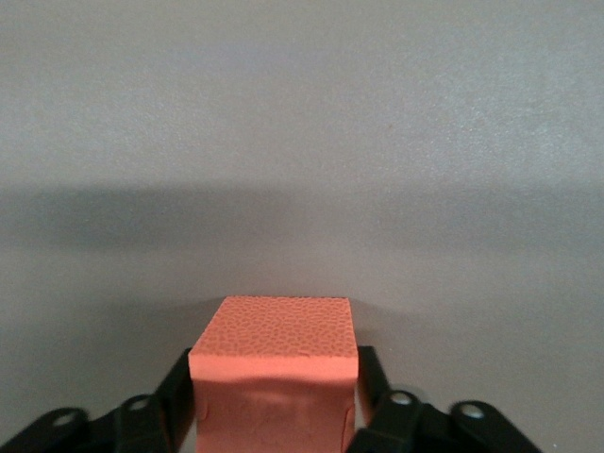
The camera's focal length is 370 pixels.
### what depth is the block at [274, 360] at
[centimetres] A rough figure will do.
Roughly 12cm from the viewpoint.

